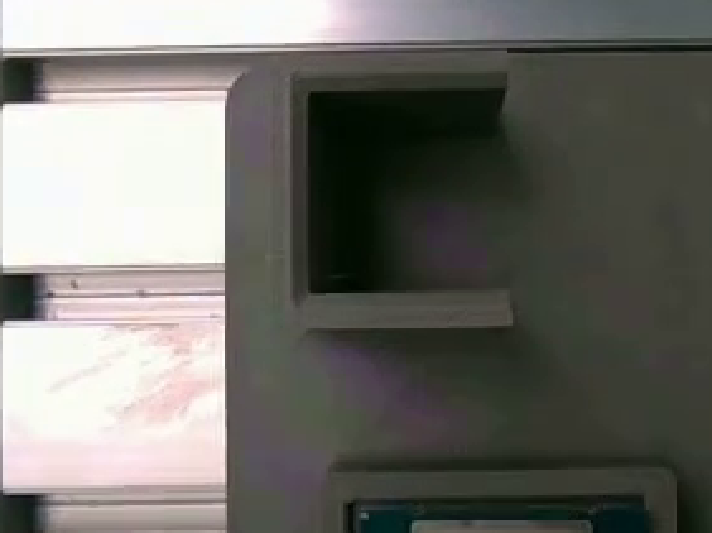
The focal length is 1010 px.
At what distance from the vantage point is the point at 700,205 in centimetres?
17.2

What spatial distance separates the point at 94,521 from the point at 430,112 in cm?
9.7

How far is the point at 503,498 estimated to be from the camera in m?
0.164

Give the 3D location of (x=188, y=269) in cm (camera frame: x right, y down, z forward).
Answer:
(-3.0, 0.0, 18.6)

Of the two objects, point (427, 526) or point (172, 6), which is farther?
point (172, 6)

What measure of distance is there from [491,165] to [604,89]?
0.080 ft

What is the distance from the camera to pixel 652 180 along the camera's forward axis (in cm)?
17.3

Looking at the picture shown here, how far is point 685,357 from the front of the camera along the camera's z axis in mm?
171

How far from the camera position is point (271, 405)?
0.177 meters

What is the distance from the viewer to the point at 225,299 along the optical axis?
0.588 feet

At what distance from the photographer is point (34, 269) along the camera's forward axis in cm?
18.8

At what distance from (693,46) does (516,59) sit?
34 mm

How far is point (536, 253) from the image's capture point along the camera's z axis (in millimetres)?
175

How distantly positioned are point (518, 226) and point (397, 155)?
2.5cm

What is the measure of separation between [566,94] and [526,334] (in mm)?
43

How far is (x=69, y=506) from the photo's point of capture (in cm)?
18.8

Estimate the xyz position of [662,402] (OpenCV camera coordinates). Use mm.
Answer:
(54, 24, 171)

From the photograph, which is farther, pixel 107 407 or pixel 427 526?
pixel 107 407

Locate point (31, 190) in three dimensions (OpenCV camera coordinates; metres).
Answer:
(-0.059, -0.014, 0.189)

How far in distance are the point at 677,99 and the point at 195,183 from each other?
3.47 inches
